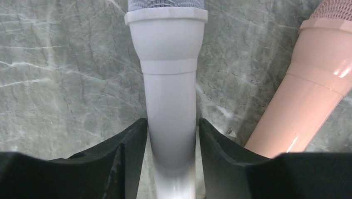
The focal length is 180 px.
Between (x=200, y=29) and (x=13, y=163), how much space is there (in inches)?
3.89

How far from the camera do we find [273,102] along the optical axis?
12.5cm

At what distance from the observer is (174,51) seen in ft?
0.335

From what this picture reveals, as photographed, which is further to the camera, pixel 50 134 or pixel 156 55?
pixel 50 134

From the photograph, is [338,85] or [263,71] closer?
[338,85]

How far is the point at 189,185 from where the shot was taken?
0.462ft

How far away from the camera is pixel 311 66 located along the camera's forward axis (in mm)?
107

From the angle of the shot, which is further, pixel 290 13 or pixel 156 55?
pixel 290 13

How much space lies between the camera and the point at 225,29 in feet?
0.441

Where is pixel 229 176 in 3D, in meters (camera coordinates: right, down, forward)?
(0.017, 0.024, 0.056)

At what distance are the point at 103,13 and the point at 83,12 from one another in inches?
0.61

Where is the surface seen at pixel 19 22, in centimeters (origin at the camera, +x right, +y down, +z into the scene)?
(-11.9, -5.8, 13.9)

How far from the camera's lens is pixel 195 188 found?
149 millimetres

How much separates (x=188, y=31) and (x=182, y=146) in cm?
7.6

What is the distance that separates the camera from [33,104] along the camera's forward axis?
0.504 ft

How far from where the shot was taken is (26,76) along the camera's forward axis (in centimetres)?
14.8

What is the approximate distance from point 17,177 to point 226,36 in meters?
0.137

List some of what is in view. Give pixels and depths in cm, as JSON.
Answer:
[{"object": "tabletop", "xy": [62, 62], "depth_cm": 14.5}, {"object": "pink microphone", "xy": [307, 95], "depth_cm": 10.9}, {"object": "white microphone", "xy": [170, 83], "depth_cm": 11.0}]
